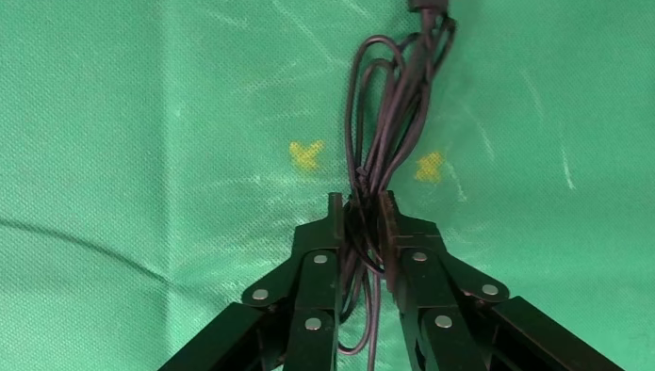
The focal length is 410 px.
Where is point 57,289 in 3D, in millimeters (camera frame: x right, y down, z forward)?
(-108, 42, 165)

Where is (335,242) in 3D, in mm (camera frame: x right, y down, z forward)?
(2, 17, 121)

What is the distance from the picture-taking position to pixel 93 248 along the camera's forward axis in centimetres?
16.5

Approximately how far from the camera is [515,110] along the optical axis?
7.27 inches

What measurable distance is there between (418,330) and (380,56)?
11.9cm

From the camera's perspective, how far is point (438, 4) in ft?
0.536

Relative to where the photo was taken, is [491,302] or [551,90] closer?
[491,302]

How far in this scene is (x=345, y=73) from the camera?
6.72 inches

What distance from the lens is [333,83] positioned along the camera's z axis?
170 millimetres

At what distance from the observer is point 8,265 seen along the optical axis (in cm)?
16.1

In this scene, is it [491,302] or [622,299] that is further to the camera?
[622,299]

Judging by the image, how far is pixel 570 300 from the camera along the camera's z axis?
0.203m

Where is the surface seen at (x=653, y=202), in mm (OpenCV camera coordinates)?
(166, 9, 203)

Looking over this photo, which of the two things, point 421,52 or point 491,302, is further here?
point 421,52

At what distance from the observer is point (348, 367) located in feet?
0.593

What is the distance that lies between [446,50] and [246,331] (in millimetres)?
140

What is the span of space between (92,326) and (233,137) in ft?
0.320

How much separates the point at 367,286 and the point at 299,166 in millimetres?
57

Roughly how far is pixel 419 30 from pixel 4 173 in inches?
6.77

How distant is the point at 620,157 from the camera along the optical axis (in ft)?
0.644

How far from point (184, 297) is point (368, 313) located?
0.257 feet
